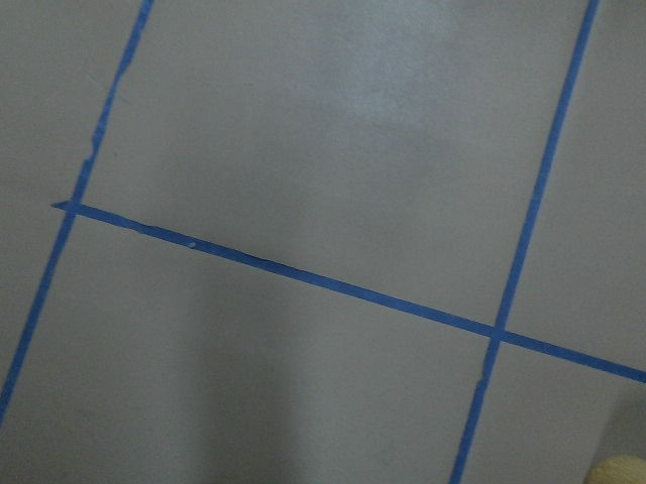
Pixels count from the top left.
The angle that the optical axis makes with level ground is 87°.
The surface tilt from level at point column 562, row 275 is 0°.
